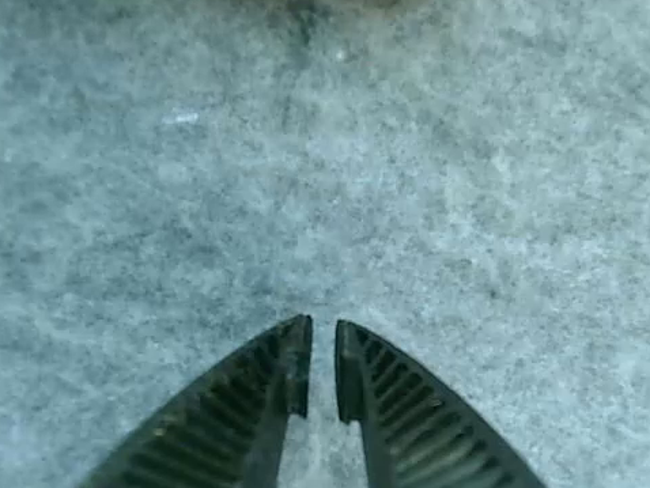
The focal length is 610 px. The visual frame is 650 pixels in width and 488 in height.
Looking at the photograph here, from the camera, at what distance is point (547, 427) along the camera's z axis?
5.32 inches

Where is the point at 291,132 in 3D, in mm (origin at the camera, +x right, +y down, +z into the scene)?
(-7, -25, 138)

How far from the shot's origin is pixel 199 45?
0.453 feet

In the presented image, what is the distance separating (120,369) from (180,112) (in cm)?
5.6

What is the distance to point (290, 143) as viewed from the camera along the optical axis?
13.7 cm

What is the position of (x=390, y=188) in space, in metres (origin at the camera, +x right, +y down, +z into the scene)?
(0.015, -0.013, 0.137)

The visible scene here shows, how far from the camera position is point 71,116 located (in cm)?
13.6

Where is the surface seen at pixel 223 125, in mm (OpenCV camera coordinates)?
(-22, -26, 137)

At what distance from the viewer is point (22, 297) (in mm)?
133

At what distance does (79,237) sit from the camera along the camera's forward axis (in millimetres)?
135

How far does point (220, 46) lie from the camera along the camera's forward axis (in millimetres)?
138

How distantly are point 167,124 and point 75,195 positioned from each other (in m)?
0.025

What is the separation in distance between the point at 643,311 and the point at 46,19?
0.488 ft

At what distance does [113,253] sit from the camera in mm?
135

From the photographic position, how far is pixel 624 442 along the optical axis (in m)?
0.135

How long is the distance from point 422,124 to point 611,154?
0.045 meters

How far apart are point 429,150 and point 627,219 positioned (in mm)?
49

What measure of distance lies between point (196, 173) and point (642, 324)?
106mm
